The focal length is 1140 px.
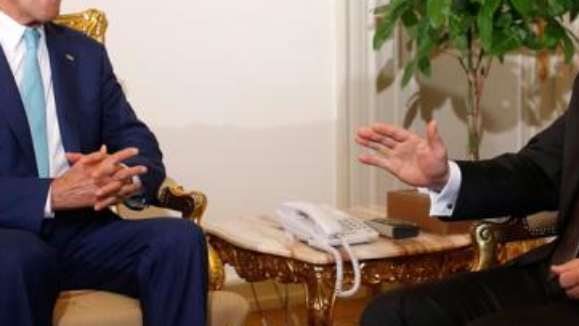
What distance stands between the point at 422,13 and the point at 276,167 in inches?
35.1

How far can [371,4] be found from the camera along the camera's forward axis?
4.54m

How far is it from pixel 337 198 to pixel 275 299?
1.56 ft

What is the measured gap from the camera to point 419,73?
4683 millimetres

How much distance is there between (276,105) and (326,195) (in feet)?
1.42

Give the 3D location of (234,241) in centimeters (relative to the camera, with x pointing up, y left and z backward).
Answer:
(-21, 14, -302)

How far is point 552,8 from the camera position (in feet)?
12.7

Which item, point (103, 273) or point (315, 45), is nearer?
point (103, 273)

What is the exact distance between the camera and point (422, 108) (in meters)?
4.76

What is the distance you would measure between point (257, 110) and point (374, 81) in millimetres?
514

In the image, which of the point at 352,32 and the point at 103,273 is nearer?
the point at 103,273

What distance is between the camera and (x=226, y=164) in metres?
4.34

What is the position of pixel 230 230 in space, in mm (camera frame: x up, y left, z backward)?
(-183, 160, -3135)

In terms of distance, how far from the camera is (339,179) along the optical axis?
4577 mm

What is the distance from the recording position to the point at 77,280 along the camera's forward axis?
9.20 feet

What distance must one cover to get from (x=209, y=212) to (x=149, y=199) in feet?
4.07

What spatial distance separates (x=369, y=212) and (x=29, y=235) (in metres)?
1.13

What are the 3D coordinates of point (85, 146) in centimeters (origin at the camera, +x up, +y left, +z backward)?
(4, 53, -306)

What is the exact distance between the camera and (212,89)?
428 cm

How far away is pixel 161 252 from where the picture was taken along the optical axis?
8.73ft
